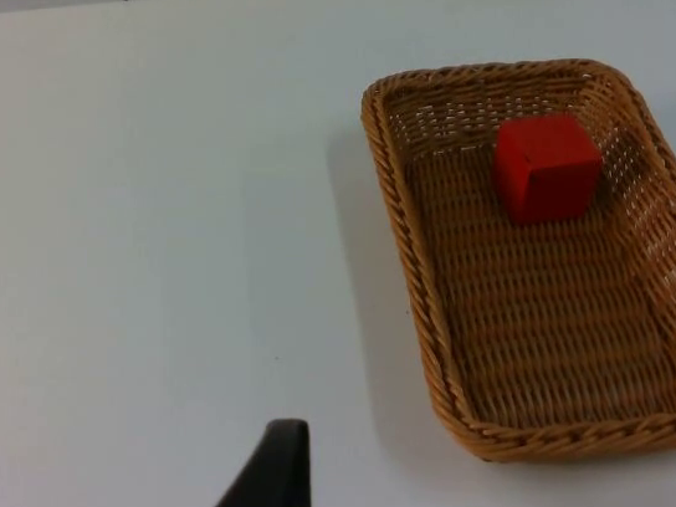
Which is more close to camera, the basket at pixel 405,234 or the spot at pixel 631,435? Tell me briefly.
The nearer one is the spot at pixel 631,435.

Which one's nearer, the cube at pixel 544,167 or the spot at pixel 10,132? Tell me briefly.
The cube at pixel 544,167, I think.

Say how far the cube at pixel 544,167 is from the basket at pixel 405,234. I need it in centimetres. Round it. Tell me briefly.
Estimated: 10 cm.

In this picture, how far from the camera is the spot at pixel 406,208? I need it in centimetres. Round it. Tell me briefly.
Maybe 45 cm.

What is the distance between the camera and the spot at pixel 583,163? I need it in centimetres. Round it. Tell me briefly.
48 cm from the camera.

Please tell me the depth of the spot at pixel 659,405 as seen from the camera. I need it in centimetres. Round it. Tell me briefly.
Roughly 43 cm.

